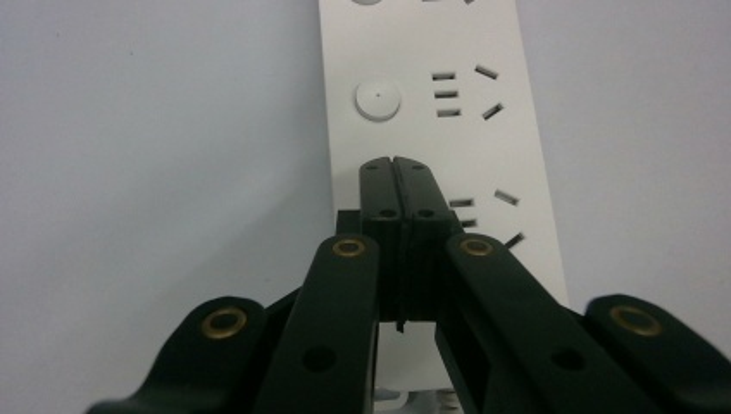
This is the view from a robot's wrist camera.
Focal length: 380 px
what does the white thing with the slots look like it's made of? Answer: it looks like it's made of plastic.
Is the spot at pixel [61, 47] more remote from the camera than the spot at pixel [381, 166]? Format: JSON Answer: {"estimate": true}
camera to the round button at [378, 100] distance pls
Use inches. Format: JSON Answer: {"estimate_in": 4.9}
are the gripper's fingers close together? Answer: yes, the two fingertips are nearly touching.
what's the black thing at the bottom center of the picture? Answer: a robot gripper
